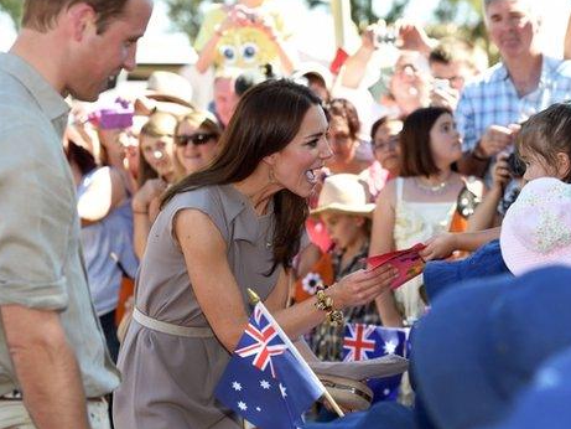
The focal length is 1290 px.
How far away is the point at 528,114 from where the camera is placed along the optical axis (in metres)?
6.82

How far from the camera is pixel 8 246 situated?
2.94 metres

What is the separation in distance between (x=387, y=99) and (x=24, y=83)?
592 cm

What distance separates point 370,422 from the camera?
8.77 ft

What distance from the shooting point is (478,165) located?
7096 millimetres

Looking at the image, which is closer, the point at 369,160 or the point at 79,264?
the point at 79,264

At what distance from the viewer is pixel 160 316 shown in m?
4.61

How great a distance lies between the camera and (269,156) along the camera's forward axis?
474 centimetres

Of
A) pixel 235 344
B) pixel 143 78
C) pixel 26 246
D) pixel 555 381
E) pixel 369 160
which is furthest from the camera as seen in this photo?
pixel 143 78

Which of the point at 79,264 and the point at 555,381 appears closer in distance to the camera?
the point at 555,381

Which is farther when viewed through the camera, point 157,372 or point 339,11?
point 339,11

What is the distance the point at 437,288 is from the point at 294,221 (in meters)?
1.19

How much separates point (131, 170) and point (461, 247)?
4636 millimetres

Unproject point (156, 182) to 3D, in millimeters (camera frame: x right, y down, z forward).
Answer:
(-786, -193, 7890)

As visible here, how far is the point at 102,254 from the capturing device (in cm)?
821

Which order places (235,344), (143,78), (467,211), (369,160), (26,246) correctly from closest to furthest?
(26,246), (235,344), (467,211), (369,160), (143,78)

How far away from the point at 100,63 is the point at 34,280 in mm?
604

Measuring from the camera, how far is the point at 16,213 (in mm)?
2929

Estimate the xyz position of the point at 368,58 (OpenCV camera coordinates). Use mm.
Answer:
(582, -1091, 9057)

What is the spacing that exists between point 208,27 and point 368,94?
5.79 ft

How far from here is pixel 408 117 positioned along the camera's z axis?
23.4 ft

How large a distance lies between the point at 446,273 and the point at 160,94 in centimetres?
605

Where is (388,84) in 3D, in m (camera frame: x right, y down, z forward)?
(0.71, -0.89, 8.90)
